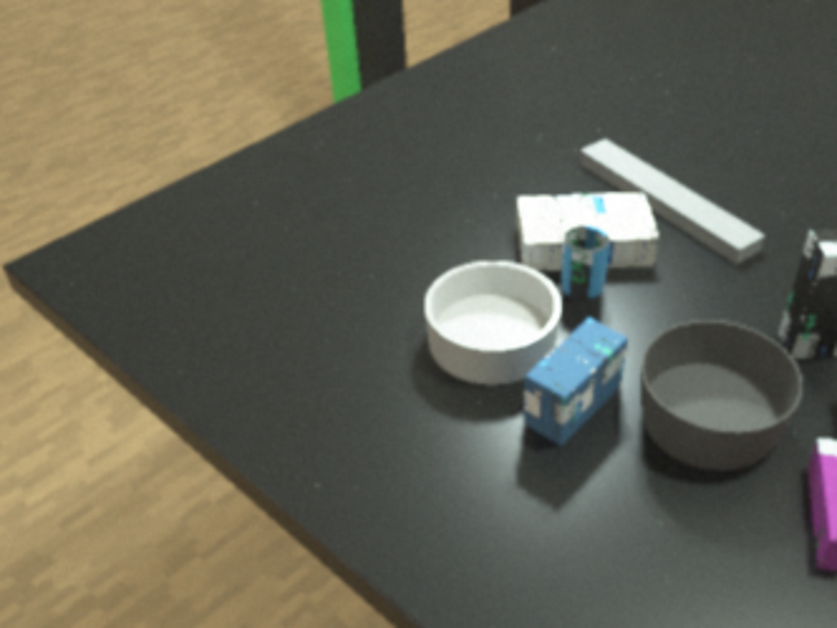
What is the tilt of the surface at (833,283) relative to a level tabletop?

around 90°

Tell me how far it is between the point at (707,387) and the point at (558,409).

around 120 millimetres

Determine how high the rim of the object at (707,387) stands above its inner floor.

around 37 millimetres

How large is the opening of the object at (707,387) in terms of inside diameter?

around 100 millimetres

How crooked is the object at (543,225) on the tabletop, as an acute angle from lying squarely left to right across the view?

around 0°

